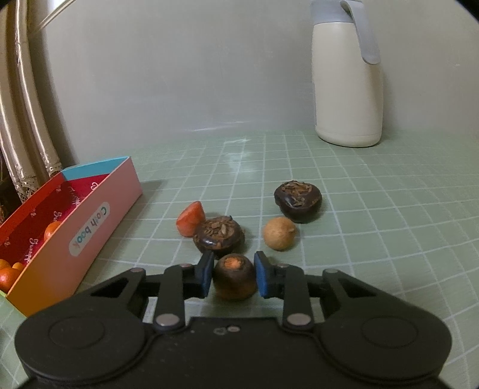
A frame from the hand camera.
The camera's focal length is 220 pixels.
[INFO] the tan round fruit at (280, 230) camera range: 7 in
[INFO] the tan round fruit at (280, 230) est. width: 1 in
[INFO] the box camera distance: 8 in
